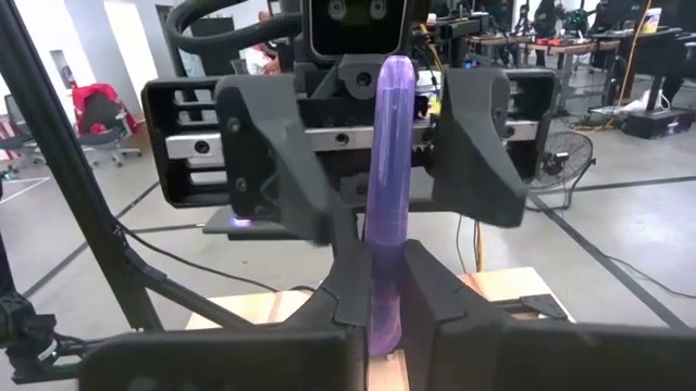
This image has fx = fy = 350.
Estimate the camera's range to the point at column 563, row 281. Round it. Reply in plain English.
Answer:
The z-distance from the camera to the point at column 563, row 281 is 76 inches.
From the camera's point of view, is the point at column 293, row 167 more than 3 inches away?
Answer:
yes
What's the depth of the point at column 63, row 256 in this frame? Round it. Reply in plain English.
Answer:
In this image, the depth of the point at column 63, row 256 is roughly 106 inches.
What is the depth separation between the point at column 333, row 164 and the point at column 174, row 251, the farther of the two? Round it. Reply in plain English.
Answer:
The depth of the point at column 174, row 251 minus the depth of the point at column 333, row 164 comes out to 97 inches.
Which of the point at column 235, row 239 and the point at column 40, row 370 is at the greater distance from the camera? Reply in plain English.
Answer:
Of the point at column 235, row 239 and the point at column 40, row 370, the one with the larger depth is the point at column 235, row 239.
Please compute the straight-line distance between the point at column 563, row 281 and the point at column 333, row 164. Round it. Reply in plain English.
Answer:
In the real scene, the point at column 563, row 281 and the point at column 333, row 164 are separated by 86 inches, point to point.
Using depth, how far is the point at column 235, row 239 from the point at column 293, row 167? Round it. Reply in plain English.
Answer:
The actual distance between the point at column 235, row 239 and the point at column 293, row 167 is close to 36 inches.
